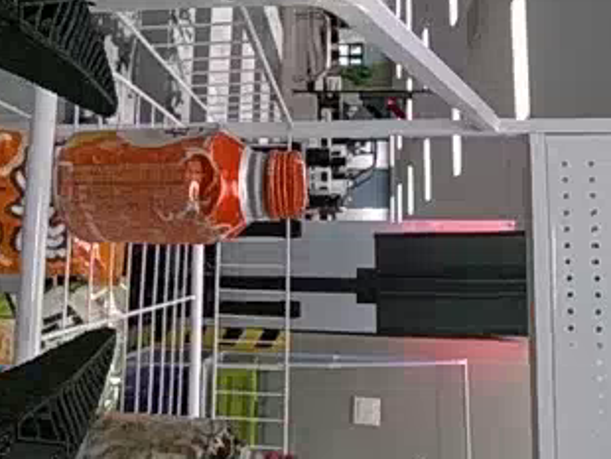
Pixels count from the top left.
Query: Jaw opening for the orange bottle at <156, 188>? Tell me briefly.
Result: Around 0.059 metres, I'd say.
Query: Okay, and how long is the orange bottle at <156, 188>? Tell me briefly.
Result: close to 0.129 metres
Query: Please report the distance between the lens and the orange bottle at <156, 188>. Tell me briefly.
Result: 0.211 metres or so.
